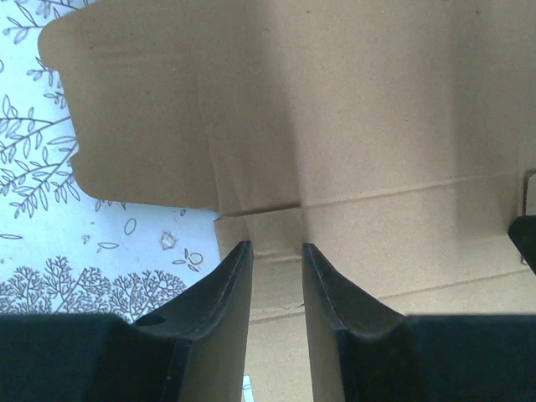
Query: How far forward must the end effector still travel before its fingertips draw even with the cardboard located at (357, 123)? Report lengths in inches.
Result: 1.5
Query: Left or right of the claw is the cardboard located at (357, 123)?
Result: right
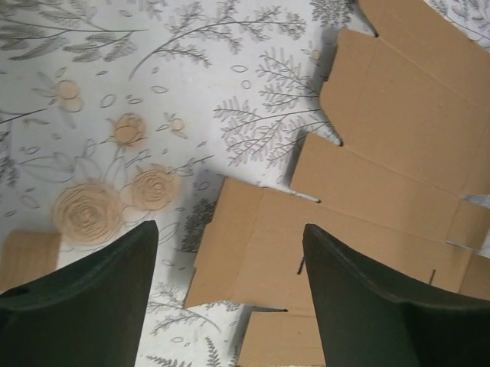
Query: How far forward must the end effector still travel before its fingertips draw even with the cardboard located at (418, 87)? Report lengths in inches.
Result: 6.8
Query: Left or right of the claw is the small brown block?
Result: left
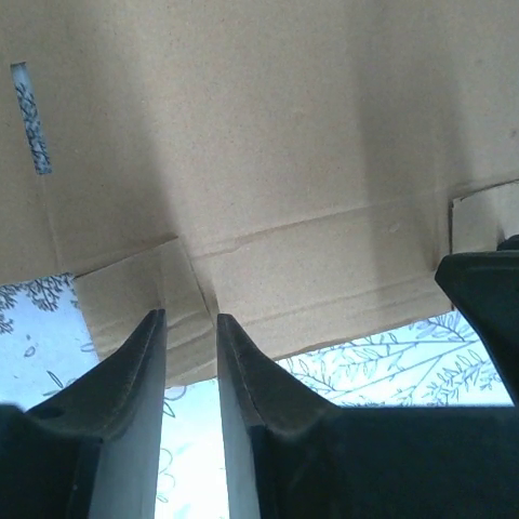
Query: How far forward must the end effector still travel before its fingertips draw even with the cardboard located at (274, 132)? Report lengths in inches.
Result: 1.7
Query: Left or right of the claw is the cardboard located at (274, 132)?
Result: right
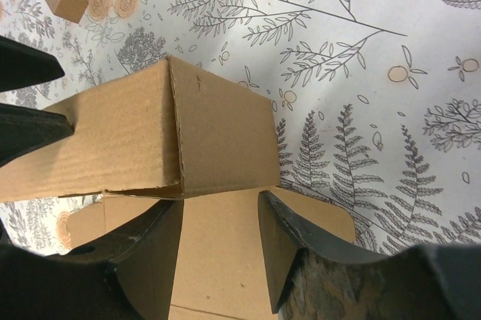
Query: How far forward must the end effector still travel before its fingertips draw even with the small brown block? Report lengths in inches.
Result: 8.3
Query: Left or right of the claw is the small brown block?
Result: left
